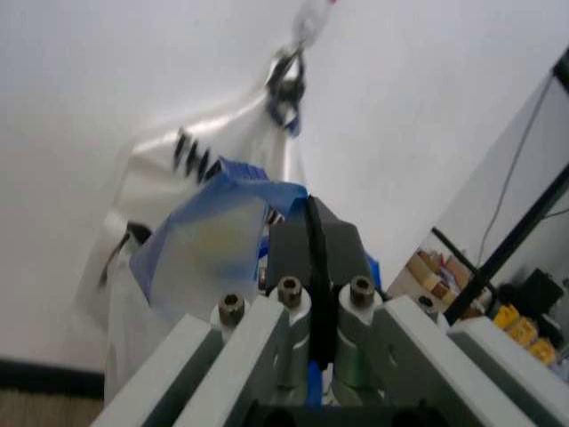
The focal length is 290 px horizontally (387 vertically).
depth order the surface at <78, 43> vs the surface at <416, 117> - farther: surface at <416, 117>
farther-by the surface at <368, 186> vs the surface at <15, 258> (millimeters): 183
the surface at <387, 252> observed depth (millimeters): 697
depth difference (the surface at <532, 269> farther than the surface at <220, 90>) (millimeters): 3632
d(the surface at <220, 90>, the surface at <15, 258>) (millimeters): 342
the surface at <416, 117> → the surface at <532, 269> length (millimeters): 4826
